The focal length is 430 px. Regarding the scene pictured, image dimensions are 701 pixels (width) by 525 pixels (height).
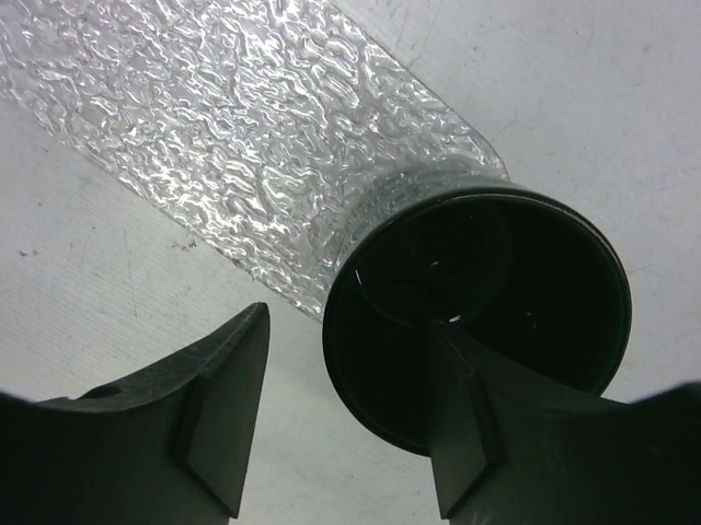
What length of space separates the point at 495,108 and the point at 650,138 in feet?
0.236

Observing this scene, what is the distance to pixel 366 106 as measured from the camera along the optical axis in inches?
7.31

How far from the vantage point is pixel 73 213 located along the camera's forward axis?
0.666ft

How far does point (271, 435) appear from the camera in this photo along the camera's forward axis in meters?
0.247

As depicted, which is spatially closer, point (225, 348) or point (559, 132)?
point (225, 348)

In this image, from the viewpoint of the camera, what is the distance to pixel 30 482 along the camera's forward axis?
43mm

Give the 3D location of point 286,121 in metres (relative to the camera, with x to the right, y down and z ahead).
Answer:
(-0.027, -0.061, 0.188)

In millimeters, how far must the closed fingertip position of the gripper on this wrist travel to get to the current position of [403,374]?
39

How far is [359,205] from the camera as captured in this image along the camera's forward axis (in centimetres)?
20.0

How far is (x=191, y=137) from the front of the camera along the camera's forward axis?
0.190 m

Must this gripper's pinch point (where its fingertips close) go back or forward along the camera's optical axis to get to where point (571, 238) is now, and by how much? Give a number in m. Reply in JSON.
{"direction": "back", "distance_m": 0.023}

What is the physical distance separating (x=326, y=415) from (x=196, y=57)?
0.624 ft

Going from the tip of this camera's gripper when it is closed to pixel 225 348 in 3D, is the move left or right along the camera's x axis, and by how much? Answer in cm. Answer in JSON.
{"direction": "left", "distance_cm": 2.6}

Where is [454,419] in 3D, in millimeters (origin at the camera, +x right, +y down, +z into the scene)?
(24, 36, 96)

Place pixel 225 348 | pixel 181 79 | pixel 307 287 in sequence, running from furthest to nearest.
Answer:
pixel 307 287 > pixel 181 79 > pixel 225 348

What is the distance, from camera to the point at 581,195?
19.9 centimetres

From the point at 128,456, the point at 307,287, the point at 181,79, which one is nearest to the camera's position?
the point at 128,456

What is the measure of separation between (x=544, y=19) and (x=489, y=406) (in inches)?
6.68

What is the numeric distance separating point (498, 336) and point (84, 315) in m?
0.204

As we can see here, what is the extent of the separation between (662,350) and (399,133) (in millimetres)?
182

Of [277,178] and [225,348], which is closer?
[225,348]

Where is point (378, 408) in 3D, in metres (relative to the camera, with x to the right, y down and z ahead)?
(0.010, 0.048, 0.140)

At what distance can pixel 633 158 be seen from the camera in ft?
0.635

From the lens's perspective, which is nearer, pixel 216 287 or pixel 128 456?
pixel 128 456

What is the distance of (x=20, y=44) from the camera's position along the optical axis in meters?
0.178

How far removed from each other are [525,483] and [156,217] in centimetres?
19.1

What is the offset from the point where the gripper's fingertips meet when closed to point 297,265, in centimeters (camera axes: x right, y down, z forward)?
(-2.2, -1.7, 6.1)
